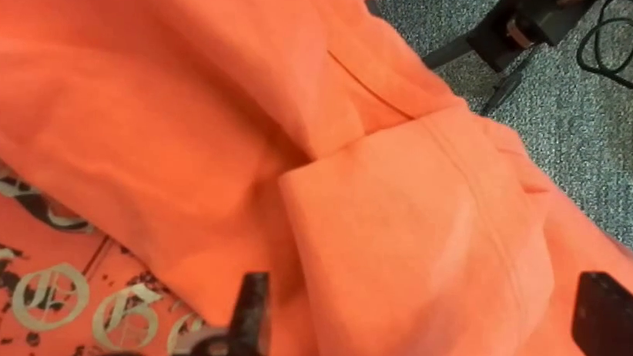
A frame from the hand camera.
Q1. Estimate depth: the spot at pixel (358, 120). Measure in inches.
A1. 8.2

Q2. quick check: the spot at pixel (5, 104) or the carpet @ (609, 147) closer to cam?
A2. spot at pixel (5, 104)

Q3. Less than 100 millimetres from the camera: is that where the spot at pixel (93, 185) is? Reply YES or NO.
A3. NO

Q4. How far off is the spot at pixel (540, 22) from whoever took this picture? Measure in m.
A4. 0.229

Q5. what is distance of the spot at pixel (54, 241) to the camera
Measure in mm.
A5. 199

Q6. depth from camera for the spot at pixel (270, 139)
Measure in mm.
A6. 210

